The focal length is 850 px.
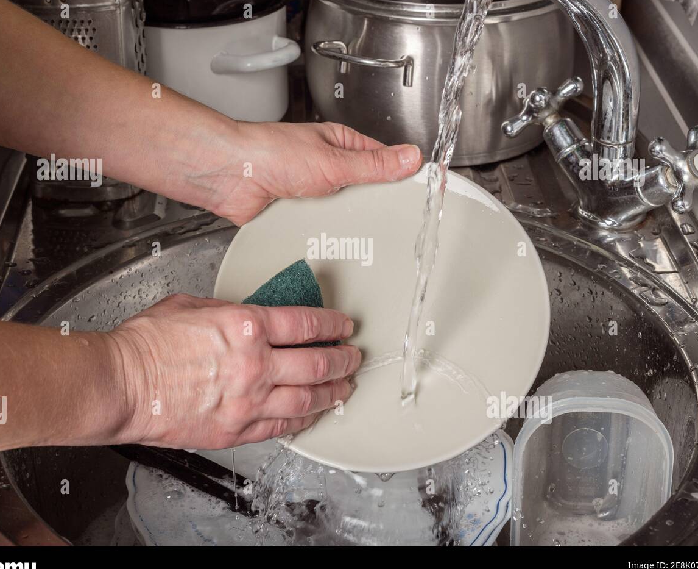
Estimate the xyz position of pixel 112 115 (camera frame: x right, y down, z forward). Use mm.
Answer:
(-209, -149, 752)

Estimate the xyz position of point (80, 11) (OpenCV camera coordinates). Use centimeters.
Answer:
(-29, -29, 91)

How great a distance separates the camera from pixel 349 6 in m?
0.98

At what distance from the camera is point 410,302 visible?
2.54 feet

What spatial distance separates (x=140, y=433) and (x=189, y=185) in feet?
0.96

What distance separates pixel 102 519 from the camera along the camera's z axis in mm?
816

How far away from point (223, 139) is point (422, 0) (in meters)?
0.33

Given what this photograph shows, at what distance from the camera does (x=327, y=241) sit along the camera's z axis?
0.79 m

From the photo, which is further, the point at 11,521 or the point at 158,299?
the point at 158,299

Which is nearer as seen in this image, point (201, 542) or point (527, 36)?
point (201, 542)

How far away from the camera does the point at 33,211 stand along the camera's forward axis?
0.99 metres

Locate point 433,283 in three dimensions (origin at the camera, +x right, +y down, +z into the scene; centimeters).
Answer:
(8, 0, 77)

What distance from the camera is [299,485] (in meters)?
0.78

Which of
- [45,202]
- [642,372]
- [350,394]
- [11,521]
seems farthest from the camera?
[45,202]

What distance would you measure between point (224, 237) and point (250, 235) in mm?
176

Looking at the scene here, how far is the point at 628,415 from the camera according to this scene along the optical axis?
0.70m

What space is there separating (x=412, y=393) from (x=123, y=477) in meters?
0.33

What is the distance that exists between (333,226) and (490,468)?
259 millimetres

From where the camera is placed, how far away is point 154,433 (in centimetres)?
59

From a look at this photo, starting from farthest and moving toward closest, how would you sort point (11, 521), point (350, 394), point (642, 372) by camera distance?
point (642, 372)
point (350, 394)
point (11, 521)

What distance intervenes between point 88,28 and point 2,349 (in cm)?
53

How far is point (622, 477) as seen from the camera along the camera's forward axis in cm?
74
